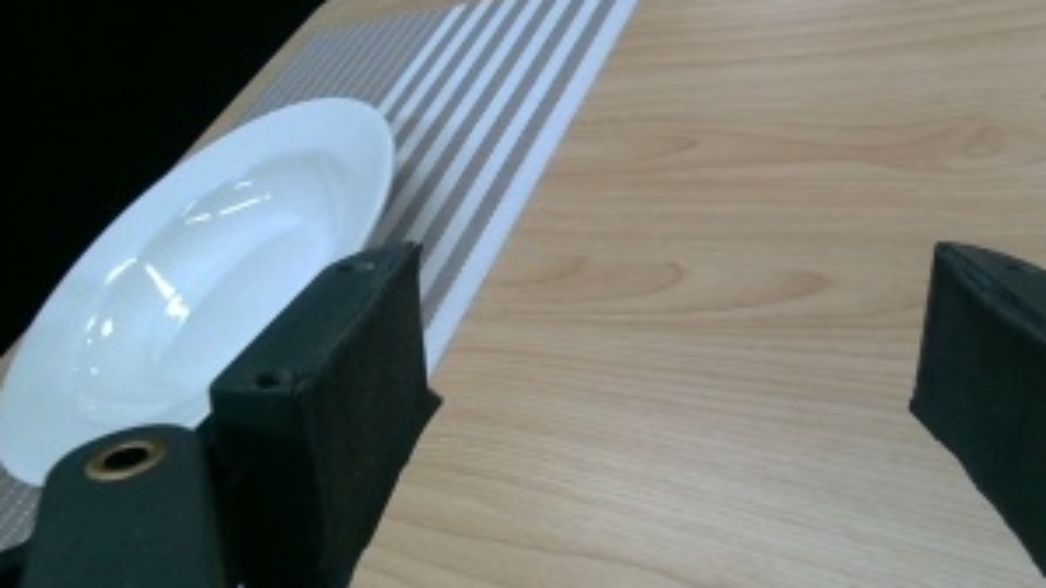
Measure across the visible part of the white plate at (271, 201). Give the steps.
True span ≈ 20.7 cm
Edges: (12, 474), (361, 101)
Span in pixels = √((361 − 12)² + (474 − 101)²) = 511 px
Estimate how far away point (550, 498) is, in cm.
22.6
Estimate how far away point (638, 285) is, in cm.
26.6
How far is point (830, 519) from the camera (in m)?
0.19
